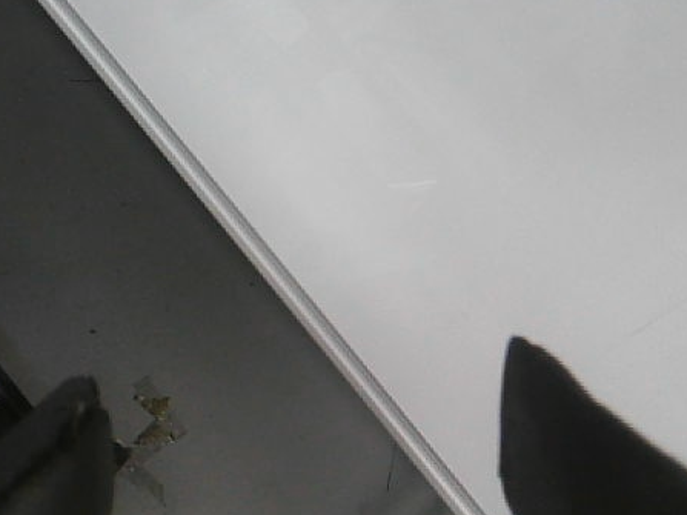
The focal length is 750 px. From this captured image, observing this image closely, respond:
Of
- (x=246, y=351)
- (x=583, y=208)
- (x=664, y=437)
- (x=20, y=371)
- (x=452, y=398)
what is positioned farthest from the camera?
(x=246, y=351)

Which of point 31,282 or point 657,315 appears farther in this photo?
point 31,282

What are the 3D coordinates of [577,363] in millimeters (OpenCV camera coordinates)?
(113, 51, 381)

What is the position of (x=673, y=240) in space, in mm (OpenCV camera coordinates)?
(140, -8, 334)

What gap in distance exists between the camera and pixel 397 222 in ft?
1.30

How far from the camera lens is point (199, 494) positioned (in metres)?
1.07

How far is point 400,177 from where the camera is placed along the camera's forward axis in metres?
0.39

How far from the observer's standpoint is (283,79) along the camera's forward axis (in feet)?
1.29

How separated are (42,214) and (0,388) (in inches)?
10.15

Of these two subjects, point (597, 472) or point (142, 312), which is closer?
point (597, 472)

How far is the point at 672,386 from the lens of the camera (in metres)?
0.36

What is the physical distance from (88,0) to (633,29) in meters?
0.30

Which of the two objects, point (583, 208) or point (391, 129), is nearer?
point (583, 208)

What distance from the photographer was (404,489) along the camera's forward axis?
1.16 meters

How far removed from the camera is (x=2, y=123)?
1079 mm

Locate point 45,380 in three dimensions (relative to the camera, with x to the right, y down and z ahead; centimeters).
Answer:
(-41.1, 16.9, 103.4)

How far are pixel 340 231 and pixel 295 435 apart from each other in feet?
2.50

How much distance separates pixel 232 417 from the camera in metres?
1.10

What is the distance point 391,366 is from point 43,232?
0.79 metres

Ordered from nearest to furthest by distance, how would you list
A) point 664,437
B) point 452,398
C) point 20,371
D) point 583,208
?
point 583,208
point 664,437
point 452,398
point 20,371

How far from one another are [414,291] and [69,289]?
78.5cm

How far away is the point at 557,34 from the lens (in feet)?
1.05

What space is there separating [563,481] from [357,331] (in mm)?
346
